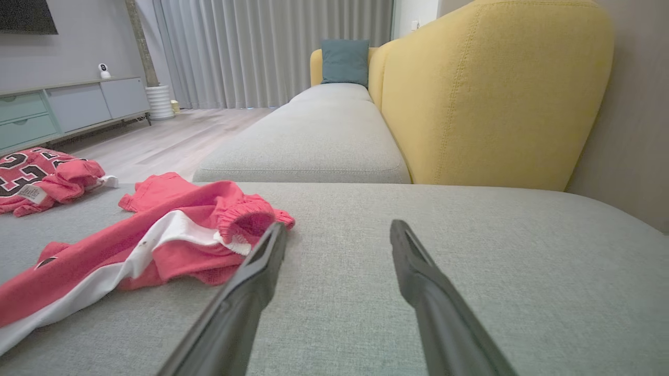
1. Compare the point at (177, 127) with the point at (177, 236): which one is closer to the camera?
the point at (177, 236)
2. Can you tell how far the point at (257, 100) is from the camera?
around 12.0 feet
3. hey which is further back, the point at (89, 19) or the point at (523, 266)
the point at (89, 19)
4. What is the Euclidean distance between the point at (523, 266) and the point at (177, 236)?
around 1.1 feet
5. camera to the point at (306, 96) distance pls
around 5.4 feet
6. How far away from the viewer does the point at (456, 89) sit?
around 1.6 feet
